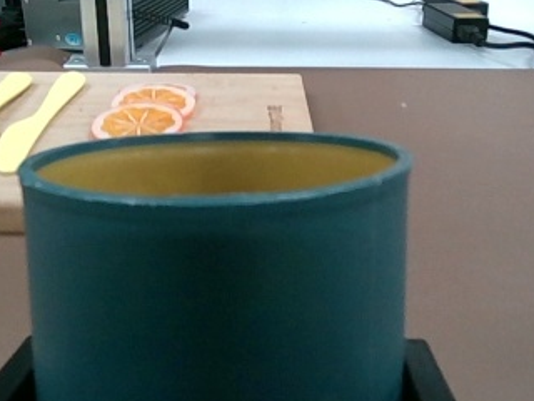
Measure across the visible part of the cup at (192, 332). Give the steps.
Actual size ≈ 6.6 cm
Edges: (34, 332), (404, 332)
Size in the image = 404 - 34 = 370 px
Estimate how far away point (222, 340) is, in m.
0.10
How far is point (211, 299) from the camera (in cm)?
9.6
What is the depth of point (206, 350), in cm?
9.7
